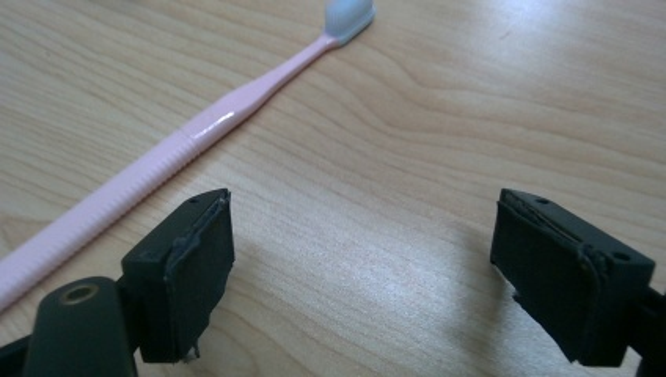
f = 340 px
The actual distance between the spot at pixel (544, 172) and the spot at pixel (483, 338) is close to six centimetres.
The actual distance between the spot at pixel (550, 192) and the spot at pixel (530, 58) is close to seven centimetres.
The actual distance between the spot at pixel (335, 84) and the spot at pixel (349, 230) is close to six centimetres.
The distance between the lens and the spot at pixel (335, 84) is fourteen centimetres.
The range offset of the spot at pixel (530, 58) beyond the spot at pixel (274, 321) is five centimetres.
Between the spot at pixel (544, 172) and the spot at pixel (483, 338), the one more in the foreground is the spot at pixel (483, 338).
The distance between the lens and the spot at pixel (550, 192) is twelve centimetres.
The estimated depth of the spot at pixel (349, 230) from the camera is eleven centimetres.
